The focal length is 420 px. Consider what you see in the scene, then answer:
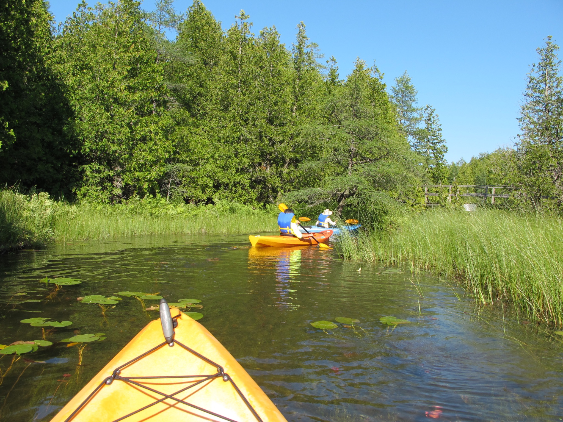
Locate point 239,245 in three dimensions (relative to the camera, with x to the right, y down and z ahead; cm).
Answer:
(-120, 100, 1191)

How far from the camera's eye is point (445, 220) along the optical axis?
328 inches

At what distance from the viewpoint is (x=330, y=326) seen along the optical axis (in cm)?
483

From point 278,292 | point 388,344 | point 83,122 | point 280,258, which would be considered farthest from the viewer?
point 83,122

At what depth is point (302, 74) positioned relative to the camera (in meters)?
20.9

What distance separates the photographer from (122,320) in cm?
491

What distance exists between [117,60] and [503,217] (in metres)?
15.4

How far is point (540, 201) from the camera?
1116cm

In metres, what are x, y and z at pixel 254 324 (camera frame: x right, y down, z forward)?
(-0.31, 1.34, 4.93)

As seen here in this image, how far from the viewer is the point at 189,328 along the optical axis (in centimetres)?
280

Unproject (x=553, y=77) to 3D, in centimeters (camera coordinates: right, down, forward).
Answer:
(897, -440, 1370)

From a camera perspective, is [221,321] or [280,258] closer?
[221,321]

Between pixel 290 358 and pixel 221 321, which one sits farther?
pixel 221 321

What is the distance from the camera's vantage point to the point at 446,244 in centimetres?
792

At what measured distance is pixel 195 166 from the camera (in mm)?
21672

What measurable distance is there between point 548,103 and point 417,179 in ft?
15.3

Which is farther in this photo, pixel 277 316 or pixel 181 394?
pixel 277 316

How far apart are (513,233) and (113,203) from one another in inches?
583

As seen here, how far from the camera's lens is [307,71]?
835 inches

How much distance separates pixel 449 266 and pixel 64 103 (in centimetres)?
1411

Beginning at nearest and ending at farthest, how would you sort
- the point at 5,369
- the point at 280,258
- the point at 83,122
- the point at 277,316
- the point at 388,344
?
the point at 5,369, the point at 388,344, the point at 277,316, the point at 280,258, the point at 83,122

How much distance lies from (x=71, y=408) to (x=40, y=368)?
1.62 metres

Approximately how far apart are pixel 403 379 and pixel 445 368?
53cm
